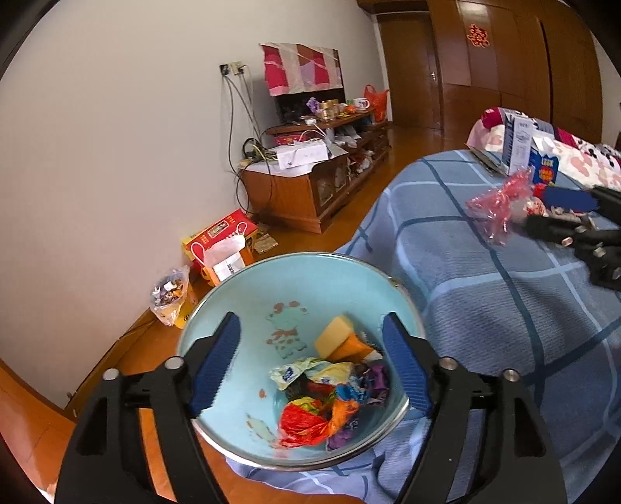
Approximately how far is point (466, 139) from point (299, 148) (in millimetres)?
2989

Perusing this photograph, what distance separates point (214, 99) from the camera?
3.427 feet

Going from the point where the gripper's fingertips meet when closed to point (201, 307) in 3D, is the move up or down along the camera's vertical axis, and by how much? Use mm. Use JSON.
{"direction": "down", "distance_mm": 21}

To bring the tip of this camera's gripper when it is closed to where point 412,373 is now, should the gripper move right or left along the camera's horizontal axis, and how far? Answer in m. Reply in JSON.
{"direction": "right", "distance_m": 0.037}

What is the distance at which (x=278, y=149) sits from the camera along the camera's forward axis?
1184mm

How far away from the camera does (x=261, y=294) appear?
0.289m

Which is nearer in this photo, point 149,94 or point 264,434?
point 264,434

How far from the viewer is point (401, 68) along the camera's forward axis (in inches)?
110.33

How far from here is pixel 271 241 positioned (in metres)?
1.360

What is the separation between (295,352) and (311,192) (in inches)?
37.49

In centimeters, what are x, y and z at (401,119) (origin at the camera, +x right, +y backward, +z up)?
(154.8, -340.8, 232.2)

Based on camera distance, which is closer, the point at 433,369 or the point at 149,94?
the point at 433,369

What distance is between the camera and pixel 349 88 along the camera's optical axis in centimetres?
223.7

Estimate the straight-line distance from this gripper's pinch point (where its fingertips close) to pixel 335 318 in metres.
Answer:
0.168

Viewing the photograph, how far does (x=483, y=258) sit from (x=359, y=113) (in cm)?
162.5

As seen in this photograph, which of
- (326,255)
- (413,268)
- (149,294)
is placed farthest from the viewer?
(149,294)

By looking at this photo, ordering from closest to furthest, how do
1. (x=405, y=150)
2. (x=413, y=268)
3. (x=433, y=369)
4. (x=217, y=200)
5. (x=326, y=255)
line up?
(x=433, y=369) < (x=413, y=268) < (x=326, y=255) < (x=217, y=200) < (x=405, y=150)

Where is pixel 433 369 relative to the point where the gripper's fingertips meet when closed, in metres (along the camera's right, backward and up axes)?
(0.042, 0.062, -0.005)

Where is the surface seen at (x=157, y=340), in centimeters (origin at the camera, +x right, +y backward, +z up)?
(-73.0, -91.7, -40.9)

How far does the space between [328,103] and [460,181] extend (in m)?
1.201

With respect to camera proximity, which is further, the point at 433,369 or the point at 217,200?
the point at 217,200

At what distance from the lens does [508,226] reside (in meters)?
0.233

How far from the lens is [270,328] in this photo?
320 mm

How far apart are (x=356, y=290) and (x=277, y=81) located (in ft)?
4.513

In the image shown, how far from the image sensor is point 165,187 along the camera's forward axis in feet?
3.231

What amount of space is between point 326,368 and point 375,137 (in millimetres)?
1968

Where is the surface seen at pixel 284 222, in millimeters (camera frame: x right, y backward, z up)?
(-159, -1427, 194)
